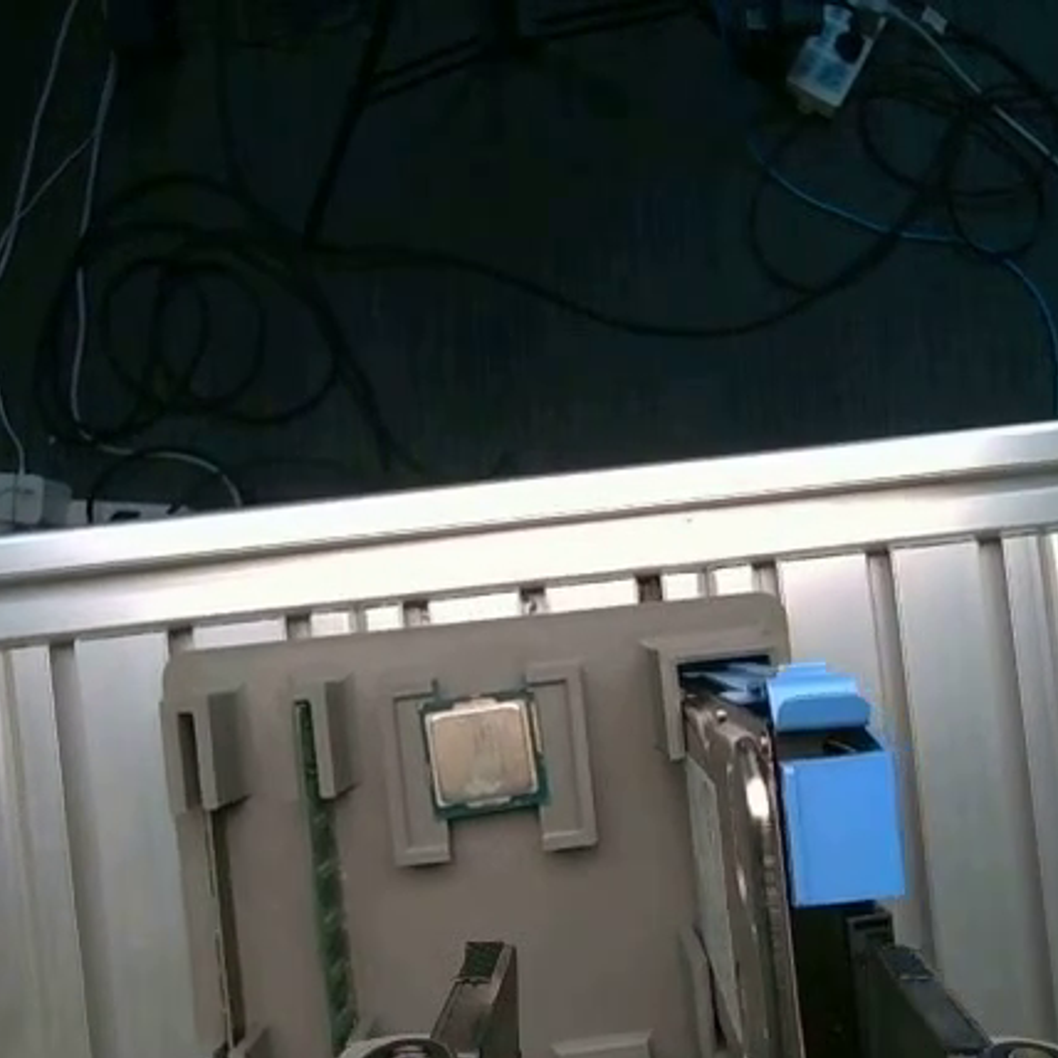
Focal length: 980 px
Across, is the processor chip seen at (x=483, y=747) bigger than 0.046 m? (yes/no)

no

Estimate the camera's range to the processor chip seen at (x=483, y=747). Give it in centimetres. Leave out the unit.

31.1

